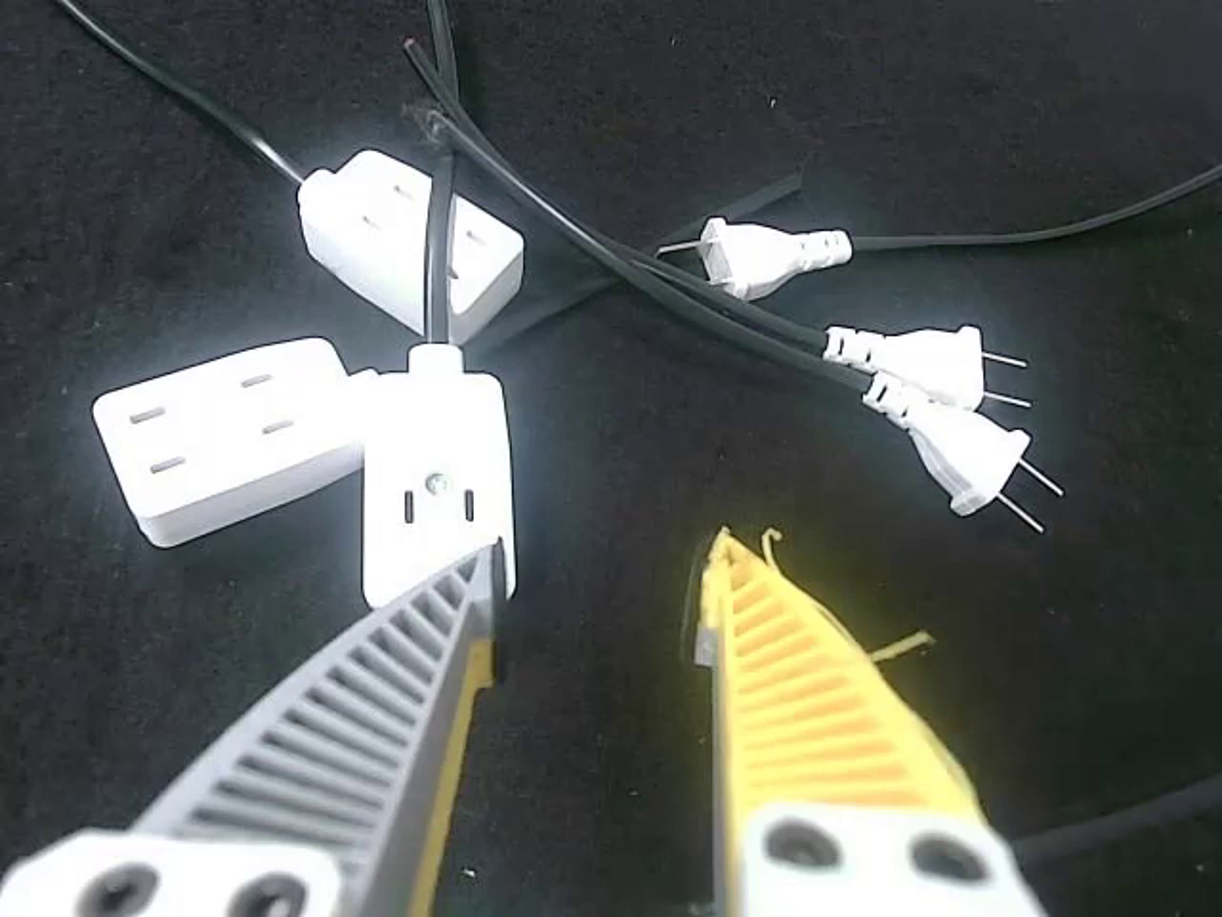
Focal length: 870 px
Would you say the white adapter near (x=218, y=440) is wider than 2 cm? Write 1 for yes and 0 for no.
1
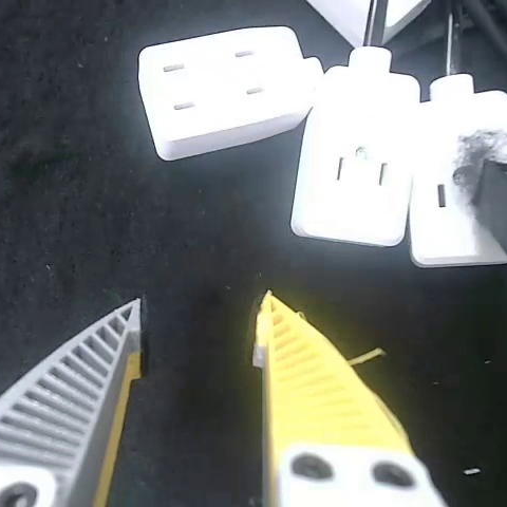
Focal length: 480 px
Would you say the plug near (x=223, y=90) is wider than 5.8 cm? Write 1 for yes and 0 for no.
0
